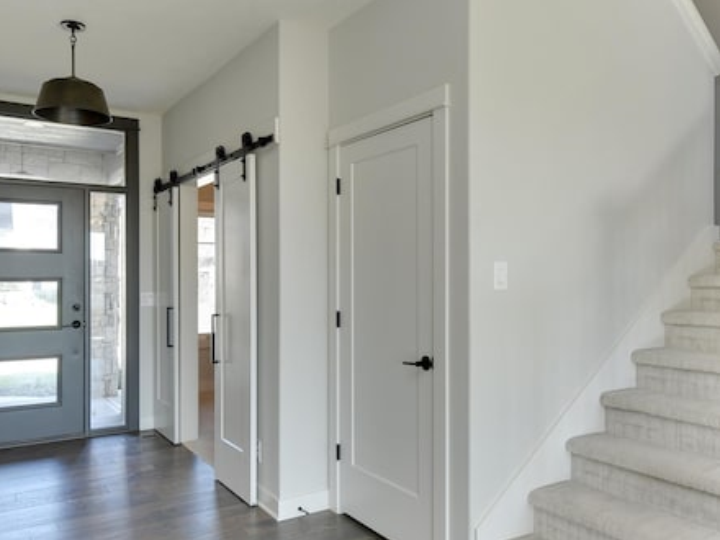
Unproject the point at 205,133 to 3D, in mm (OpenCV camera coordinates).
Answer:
(-1173, -1036, 4640)

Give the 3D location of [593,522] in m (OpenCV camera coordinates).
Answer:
(0.98, 1.06, 2.62)

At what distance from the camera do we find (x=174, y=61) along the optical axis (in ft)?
13.9

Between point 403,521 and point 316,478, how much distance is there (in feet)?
2.39

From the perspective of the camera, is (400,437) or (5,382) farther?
(5,382)

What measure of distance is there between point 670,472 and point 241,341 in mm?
2458

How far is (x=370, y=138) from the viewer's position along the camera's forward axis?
131 inches

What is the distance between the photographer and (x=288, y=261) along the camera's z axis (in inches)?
139

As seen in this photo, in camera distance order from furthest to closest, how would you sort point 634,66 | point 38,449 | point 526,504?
point 38,449 > point 634,66 > point 526,504

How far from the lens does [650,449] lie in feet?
9.48

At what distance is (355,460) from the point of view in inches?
136

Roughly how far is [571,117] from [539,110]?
0.25m

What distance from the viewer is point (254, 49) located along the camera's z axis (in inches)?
152

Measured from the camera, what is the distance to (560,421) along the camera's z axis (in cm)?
305

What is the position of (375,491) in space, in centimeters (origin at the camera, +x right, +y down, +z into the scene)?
(8, 118, 329)

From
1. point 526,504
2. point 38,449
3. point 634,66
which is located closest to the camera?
point 526,504

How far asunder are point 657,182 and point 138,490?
12.2 feet

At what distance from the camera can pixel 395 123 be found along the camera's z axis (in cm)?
311

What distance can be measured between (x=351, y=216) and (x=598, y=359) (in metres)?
1.52

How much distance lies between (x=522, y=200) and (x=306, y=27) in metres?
1.72

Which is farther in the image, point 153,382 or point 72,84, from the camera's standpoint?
point 153,382

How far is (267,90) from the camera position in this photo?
3.69m
